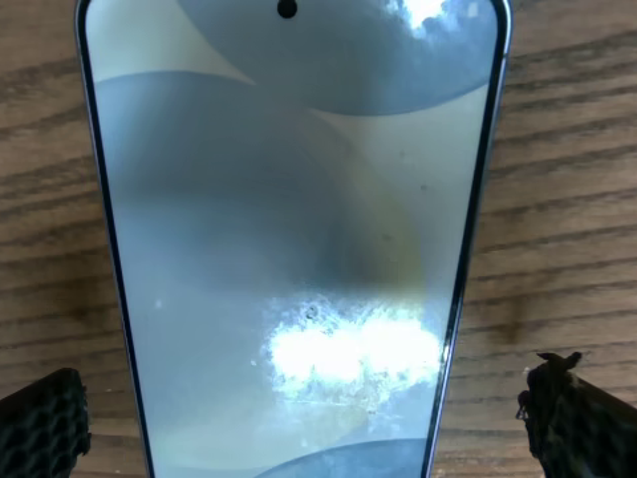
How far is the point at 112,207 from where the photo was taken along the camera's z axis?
0.281 feet

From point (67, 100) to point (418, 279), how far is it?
8.2 cm

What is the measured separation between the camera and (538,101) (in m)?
0.087

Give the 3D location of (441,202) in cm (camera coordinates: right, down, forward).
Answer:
(2.4, -0.7, 8.7)

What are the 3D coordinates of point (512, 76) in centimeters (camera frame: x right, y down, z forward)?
(3.7, -3.1, 8.5)

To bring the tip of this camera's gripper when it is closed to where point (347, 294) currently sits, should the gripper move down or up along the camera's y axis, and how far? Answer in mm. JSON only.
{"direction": "up", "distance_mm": 22}

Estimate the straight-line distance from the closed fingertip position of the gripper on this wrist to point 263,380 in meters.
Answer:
0.009

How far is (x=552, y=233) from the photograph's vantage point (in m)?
0.097

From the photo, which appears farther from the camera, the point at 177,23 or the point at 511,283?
the point at 511,283

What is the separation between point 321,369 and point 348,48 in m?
0.069

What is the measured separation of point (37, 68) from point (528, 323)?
0.122m

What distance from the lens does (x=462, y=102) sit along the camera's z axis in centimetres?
7.9

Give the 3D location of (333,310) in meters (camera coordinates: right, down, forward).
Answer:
(0.003, 0.016, 0.095)

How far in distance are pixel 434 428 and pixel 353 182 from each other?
6.8 centimetres

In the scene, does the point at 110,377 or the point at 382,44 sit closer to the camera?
the point at 382,44

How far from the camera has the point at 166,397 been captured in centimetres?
10.4

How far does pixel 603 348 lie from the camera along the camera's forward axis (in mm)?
109

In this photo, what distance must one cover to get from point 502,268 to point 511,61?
0.145 ft

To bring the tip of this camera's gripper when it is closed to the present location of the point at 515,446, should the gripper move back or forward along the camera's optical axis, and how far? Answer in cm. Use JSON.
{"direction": "forward", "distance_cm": 2.6}

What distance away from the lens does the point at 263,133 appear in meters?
0.080

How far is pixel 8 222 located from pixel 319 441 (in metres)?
0.091

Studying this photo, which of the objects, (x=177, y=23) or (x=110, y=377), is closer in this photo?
(x=177, y=23)

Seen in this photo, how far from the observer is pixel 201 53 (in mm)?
75

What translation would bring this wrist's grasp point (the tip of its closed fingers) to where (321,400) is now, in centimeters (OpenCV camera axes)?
(0.7, 0.5, 0.9)

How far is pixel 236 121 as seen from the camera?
7.9 centimetres
